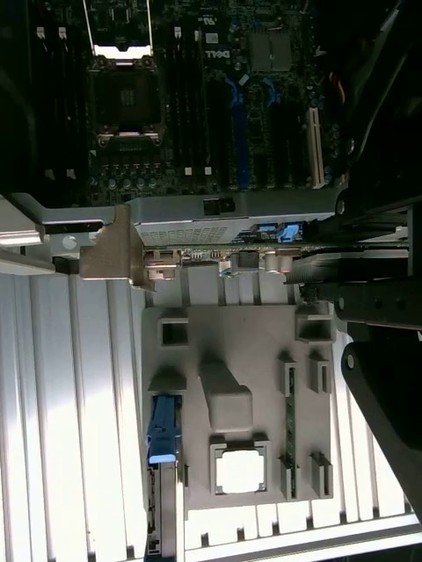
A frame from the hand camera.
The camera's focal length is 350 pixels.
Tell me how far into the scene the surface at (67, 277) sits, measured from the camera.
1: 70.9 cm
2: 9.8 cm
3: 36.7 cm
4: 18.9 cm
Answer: 3
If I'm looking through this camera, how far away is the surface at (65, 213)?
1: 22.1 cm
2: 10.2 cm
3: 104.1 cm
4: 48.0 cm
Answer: 1
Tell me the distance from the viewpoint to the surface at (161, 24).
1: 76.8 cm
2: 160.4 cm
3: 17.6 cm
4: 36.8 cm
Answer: 4
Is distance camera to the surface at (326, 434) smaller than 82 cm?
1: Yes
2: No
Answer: 1
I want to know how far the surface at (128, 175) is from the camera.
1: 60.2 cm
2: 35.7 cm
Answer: 2
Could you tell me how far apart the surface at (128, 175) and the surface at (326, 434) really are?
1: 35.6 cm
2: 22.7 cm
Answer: 1
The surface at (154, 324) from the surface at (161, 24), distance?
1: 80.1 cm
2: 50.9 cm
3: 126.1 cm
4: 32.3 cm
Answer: 4
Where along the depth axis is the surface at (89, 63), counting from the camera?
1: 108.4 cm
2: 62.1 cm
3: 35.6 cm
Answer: 3
